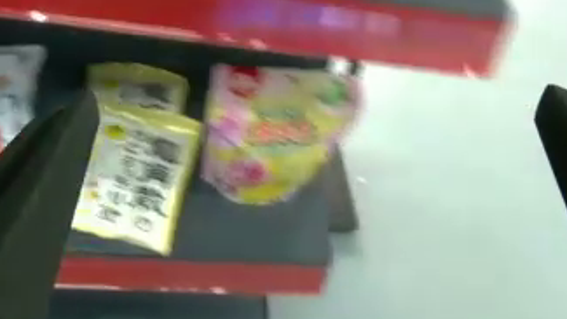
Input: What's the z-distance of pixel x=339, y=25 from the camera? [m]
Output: 0.35 m
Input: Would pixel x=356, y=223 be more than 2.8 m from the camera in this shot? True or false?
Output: False
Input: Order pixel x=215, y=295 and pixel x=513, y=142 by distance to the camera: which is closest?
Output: Pixel x=215, y=295
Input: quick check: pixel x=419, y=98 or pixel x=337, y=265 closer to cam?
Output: Pixel x=337, y=265
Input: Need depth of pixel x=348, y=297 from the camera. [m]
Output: 1.26 m
